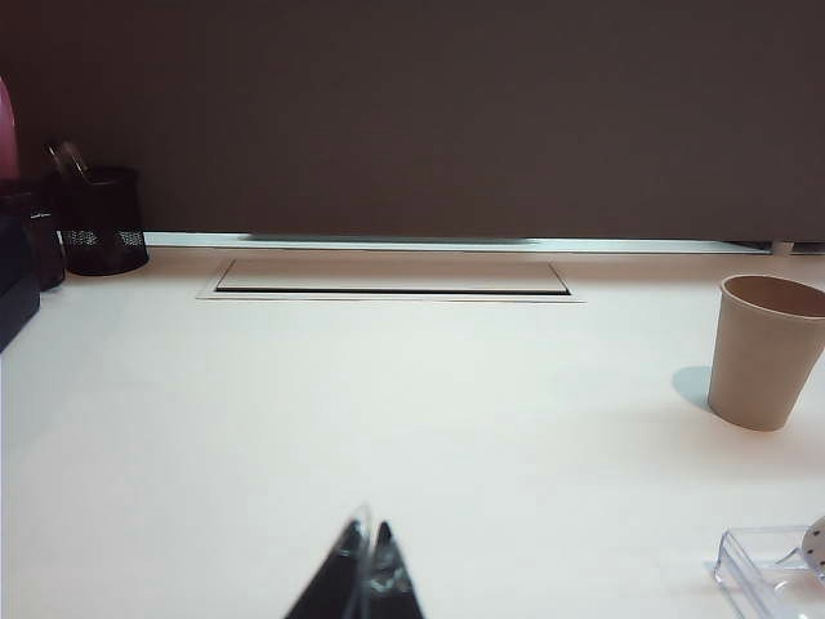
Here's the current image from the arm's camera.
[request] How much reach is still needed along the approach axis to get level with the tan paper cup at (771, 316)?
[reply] 258 mm in the pointing direction.
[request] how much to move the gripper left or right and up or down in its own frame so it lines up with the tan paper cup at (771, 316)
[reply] It's 224 mm to the right and 102 mm down in the gripper's frame.
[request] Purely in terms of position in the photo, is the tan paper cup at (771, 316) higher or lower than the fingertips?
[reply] The tan paper cup at (771, 316) is higher in the photo.
